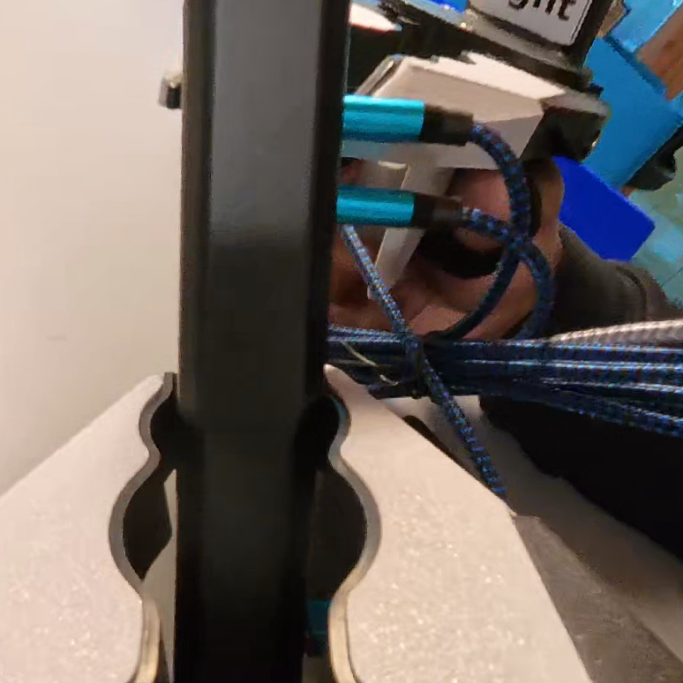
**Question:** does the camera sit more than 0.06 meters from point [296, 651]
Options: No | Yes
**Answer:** Yes

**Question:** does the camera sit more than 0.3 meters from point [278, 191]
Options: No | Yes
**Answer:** No

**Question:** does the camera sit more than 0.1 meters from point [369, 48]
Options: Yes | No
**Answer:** Yes

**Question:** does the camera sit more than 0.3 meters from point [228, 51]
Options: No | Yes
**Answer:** No

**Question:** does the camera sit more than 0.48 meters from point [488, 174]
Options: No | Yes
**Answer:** No

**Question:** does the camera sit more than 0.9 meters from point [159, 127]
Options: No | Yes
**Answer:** No

